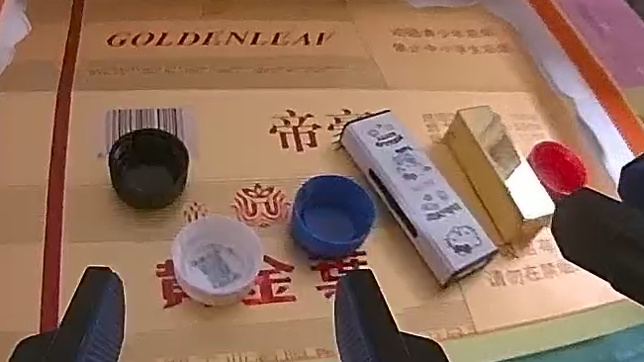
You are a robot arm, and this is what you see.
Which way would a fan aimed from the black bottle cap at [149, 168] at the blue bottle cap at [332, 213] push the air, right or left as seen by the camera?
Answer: right
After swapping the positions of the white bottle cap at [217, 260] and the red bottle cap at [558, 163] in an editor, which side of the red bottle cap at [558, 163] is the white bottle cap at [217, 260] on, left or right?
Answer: right
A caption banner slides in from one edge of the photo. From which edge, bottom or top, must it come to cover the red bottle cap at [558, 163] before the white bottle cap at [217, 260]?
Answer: top
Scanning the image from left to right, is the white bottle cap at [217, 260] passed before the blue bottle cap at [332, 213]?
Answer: yes
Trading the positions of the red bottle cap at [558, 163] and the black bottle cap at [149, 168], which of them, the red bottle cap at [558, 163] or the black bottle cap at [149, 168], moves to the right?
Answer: the black bottle cap
